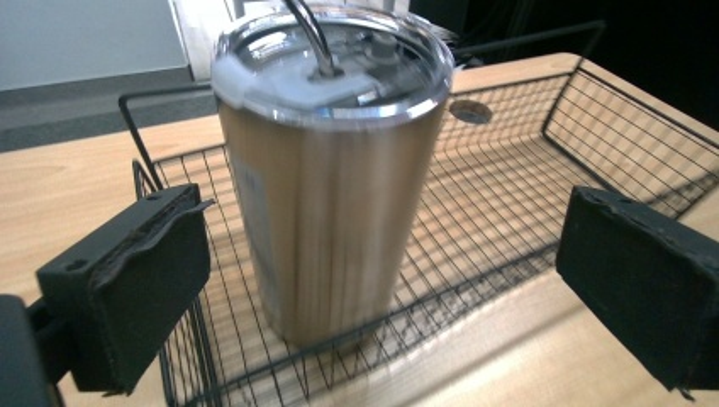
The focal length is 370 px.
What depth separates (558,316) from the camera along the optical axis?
260 millimetres

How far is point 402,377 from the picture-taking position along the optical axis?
8.95 inches

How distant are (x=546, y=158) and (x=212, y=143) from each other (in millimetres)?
343

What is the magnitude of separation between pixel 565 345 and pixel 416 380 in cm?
10.6

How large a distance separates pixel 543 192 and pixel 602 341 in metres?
0.143

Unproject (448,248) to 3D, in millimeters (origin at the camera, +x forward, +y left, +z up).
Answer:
(296, -71, -36)

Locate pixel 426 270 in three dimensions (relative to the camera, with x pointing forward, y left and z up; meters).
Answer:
(0.281, -0.051, -0.051)

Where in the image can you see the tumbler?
[329,178]

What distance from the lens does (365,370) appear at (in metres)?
0.228

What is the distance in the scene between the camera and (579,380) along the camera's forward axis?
0.231 m

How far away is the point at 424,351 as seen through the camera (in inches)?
9.38

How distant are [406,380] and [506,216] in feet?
0.561

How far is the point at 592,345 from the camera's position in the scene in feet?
0.810

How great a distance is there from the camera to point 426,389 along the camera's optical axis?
22.3 cm

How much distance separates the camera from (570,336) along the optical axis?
250mm
